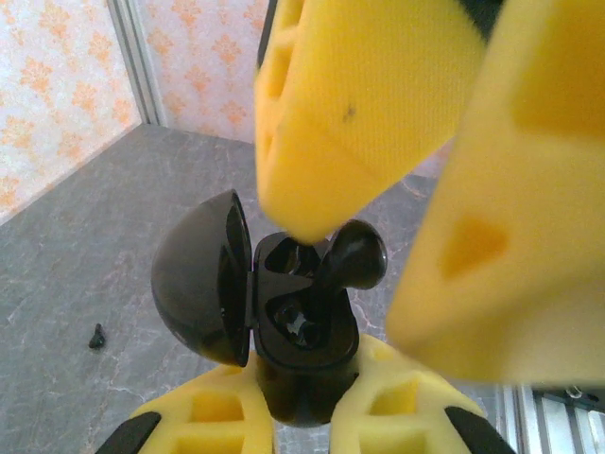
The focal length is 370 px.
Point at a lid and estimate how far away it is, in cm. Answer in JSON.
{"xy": [202, 262], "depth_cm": 7.3}
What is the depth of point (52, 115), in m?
0.617
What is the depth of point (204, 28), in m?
0.675
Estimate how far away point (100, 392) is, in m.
0.379
